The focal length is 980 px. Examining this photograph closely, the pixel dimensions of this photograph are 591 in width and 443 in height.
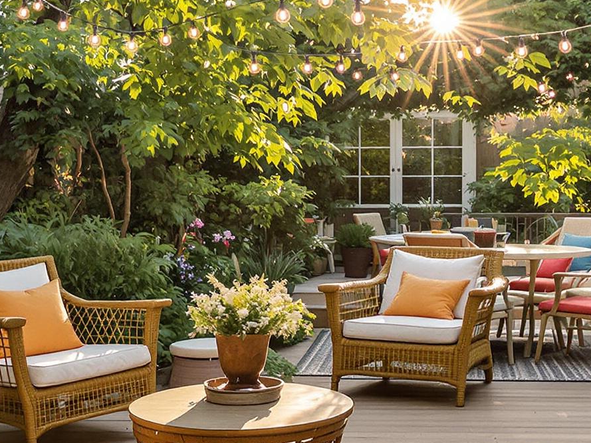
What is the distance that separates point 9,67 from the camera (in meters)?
6.42

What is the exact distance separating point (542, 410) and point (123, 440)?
2448 millimetres

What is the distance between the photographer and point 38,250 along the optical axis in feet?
21.0

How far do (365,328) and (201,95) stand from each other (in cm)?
183

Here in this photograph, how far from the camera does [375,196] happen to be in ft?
42.3

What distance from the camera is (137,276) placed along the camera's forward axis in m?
6.60

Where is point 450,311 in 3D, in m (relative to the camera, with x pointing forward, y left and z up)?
(6.19, -0.95, -0.56)

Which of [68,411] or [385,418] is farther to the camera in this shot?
[385,418]

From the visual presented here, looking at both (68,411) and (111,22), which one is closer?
(68,411)

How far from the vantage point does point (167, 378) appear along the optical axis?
21.6 feet

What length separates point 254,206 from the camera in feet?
31.9

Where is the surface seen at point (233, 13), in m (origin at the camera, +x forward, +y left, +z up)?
(5.21, 0.34, 1.12)

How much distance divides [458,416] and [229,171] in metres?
5.55

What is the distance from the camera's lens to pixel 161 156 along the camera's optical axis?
812cm

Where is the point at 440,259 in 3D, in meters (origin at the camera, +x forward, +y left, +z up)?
(6.49, -0.94, -0.24)

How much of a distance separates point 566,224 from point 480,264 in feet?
10.7

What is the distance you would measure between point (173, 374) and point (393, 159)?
7.41 metres

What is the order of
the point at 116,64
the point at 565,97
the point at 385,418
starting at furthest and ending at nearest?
the point at 565,97 > the point at 116,64 > the point at 385,418

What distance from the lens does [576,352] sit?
7.76 metres

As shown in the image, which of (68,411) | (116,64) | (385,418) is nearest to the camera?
(68,411)

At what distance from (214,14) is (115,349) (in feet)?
6.08

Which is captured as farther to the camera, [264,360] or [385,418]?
[385,418]

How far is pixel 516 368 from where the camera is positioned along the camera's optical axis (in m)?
7.15
